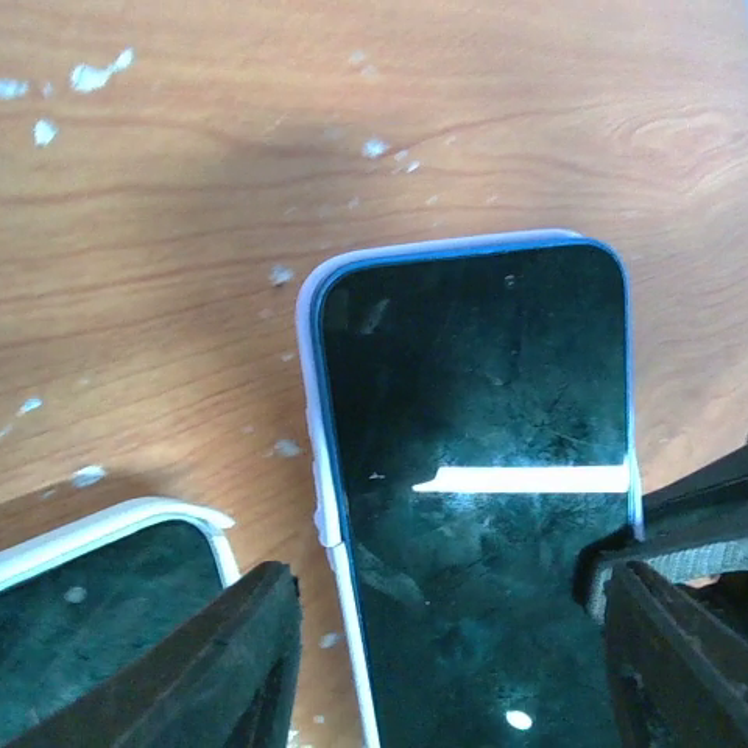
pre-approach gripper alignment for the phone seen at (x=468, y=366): Right by 0.003 m; up by 0.019 m.
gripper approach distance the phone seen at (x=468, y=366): 0.048 m.
